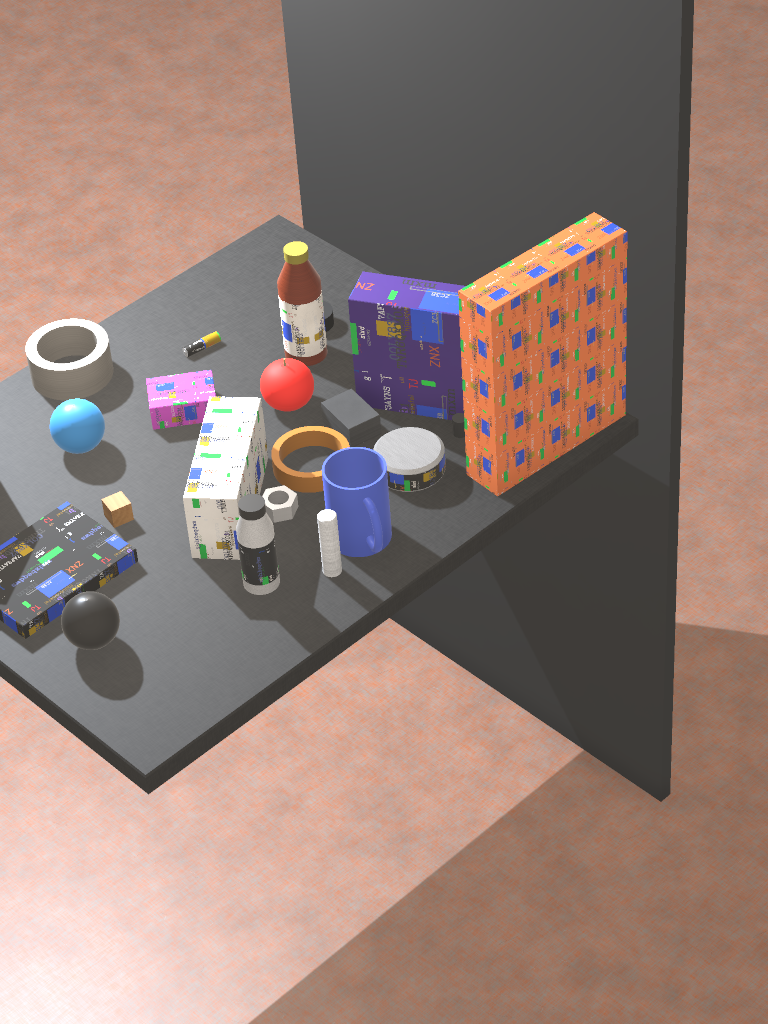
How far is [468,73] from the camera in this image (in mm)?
2960

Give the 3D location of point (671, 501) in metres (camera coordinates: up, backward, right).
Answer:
(0.013, -3.115, 0.364)

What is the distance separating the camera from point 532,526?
337.3 cm

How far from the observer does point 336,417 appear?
2.97m

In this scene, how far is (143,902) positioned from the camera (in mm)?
3417

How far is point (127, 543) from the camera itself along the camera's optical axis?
9.307ft

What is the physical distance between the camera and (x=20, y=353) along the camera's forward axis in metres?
4.35

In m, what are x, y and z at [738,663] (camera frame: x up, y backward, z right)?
(-0.227, -3.689, 0.532)

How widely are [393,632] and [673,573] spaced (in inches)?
27.00

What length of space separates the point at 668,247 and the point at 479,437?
0.31 meters

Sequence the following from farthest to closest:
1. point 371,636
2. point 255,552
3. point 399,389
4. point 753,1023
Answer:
point 371,636 > point 753,1023 > point 399,389 > point 255,552

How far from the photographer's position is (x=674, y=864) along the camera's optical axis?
341.2 cm

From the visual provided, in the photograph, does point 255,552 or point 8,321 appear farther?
point 8,321

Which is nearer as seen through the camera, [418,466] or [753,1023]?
[418,466]

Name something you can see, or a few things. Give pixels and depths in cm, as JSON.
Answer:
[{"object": "nut", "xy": [278, 498], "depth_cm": 289.9}, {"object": "cube", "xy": [117, 509], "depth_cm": 287.5}]

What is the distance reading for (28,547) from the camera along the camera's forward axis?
284.2cm

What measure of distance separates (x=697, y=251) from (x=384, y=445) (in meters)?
1.69

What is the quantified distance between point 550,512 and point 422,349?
0.47m
